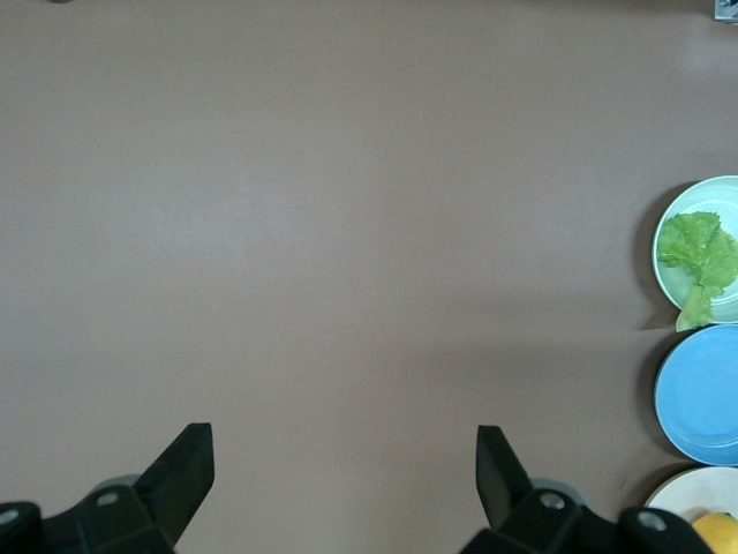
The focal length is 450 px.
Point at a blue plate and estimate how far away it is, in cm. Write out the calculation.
Position in the image: (698, 375)
Edge pixels: (696, 332), (696, 459)
Span in the image = 459 - 332 = 127 px
True span ≈ 18.0 cm
Depth = focal length · true span / span in the image = 450 · 18.0 / 127 = 63.8 cm
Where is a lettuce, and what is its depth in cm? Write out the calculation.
Position in the image: (693, 242)
Edge pixels: (688, 214), (711, 302)
Span in the image = √((711 - 688)² + (302 - 214)²) = 91 px
True span ≈ 12.4 cm
Depth = focal length · true span / span in the image = 450 · 12.4 / 91 = 61.3 cm
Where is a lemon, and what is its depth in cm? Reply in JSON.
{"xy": [716, 528], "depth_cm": 62.0}
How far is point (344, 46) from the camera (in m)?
0.605
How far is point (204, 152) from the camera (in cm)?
61.4
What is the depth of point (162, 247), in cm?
62.2
